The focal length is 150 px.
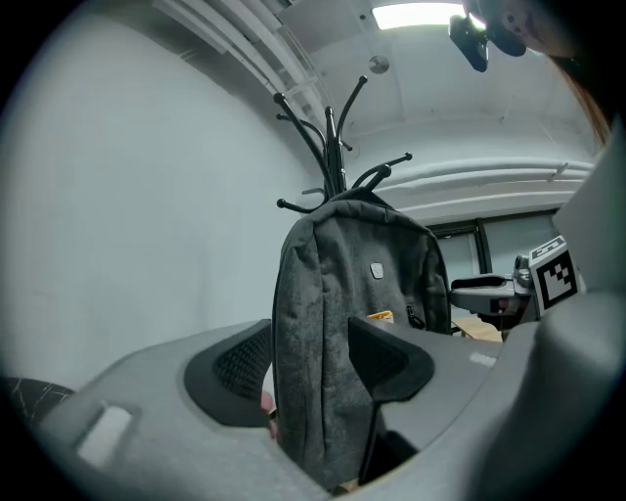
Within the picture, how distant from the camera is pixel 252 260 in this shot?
91.0 cm

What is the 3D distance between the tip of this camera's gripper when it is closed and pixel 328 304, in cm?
4.3

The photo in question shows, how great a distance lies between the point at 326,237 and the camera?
6.32 inches

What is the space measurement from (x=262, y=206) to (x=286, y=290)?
104.7 centimetres

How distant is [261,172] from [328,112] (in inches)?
33.33

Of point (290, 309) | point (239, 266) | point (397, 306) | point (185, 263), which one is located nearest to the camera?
point (290, 309)

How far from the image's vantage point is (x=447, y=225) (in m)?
1.395

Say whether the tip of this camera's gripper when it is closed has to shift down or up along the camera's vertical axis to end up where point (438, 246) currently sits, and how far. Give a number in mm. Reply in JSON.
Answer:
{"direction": "up", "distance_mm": 58}

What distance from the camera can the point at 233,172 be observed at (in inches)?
32.74

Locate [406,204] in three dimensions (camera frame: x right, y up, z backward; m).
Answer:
(1.001, 0.479, -1.397)

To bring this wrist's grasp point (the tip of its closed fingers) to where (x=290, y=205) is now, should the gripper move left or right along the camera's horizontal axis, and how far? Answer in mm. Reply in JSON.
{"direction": "left", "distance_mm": 57}

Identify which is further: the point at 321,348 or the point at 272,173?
the point at 272,173

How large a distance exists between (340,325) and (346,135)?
7.567ft

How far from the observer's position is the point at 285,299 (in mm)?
120

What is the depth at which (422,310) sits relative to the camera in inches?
8.22

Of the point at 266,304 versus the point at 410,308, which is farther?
the point at 266,304

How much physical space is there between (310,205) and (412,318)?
55.94 inches

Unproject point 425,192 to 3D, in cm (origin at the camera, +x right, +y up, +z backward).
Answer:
(105.2, 52.6, -113.2)

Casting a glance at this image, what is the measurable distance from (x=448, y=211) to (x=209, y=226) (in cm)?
213.3

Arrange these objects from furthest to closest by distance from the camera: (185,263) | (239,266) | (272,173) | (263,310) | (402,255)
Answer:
(272,173) → (263,310) → (239,266) → (185,263) → (402,255)

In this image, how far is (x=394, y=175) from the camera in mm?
1069

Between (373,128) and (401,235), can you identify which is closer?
(401,235)

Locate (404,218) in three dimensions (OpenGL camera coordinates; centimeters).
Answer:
(15.3, 5.0, -22.2)

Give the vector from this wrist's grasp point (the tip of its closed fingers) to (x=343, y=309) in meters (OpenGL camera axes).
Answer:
(0.028, -0.018, -0.052)

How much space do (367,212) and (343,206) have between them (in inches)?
1.77

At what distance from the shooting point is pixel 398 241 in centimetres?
22.4

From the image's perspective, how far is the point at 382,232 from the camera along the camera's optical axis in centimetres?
22.2
